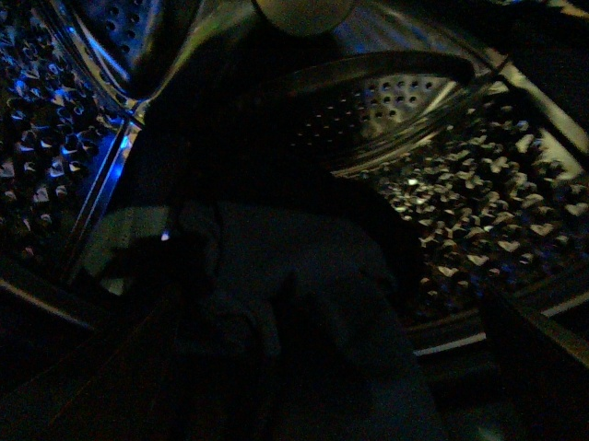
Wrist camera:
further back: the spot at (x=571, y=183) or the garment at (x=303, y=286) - The spot at (x=571, y=183).
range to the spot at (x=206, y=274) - 261 millimeters.
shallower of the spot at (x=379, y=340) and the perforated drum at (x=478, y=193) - The spot at (x=379, y=340).
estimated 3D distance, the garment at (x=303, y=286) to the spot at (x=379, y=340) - 63 millimeters.
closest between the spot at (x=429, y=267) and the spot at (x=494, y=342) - The spot at (x=494, y=342).
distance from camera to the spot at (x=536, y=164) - 370 millimeters.
